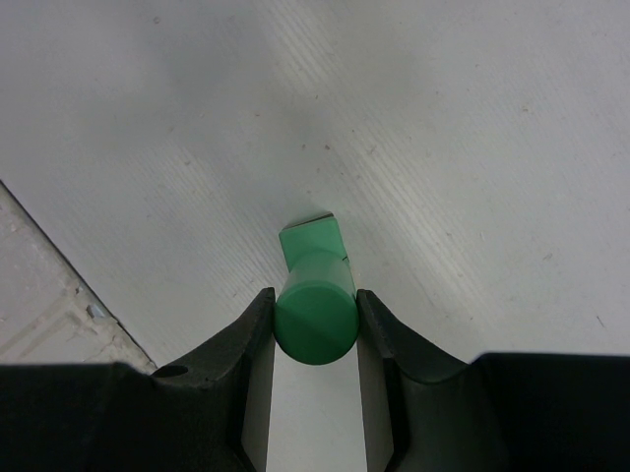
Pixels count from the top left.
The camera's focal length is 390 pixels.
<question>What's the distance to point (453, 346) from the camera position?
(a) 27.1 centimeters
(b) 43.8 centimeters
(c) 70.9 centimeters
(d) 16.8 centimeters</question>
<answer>(a)</answer>
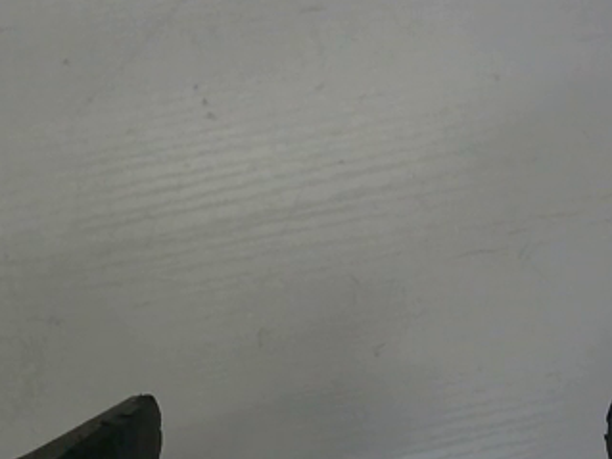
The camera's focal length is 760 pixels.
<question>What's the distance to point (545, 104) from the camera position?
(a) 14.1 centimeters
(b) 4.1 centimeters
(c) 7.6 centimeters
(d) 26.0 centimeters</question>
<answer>(d)</answer>
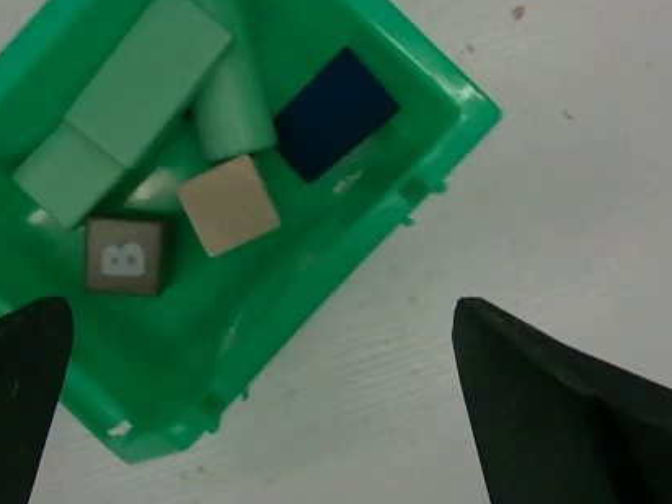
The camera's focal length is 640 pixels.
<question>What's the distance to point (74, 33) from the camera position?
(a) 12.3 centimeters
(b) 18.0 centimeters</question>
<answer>(b)</answer>
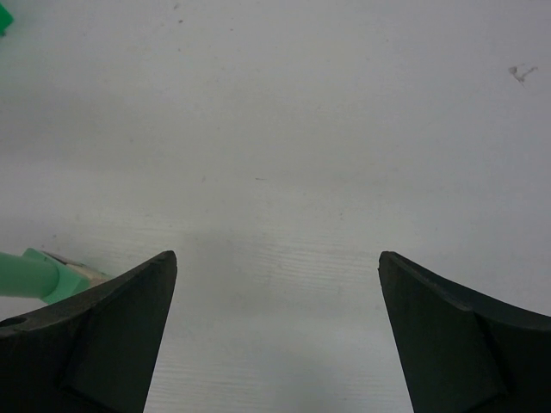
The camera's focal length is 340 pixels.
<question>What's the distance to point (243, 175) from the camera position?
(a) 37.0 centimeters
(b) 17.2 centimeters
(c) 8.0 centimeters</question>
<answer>(a)</answer>
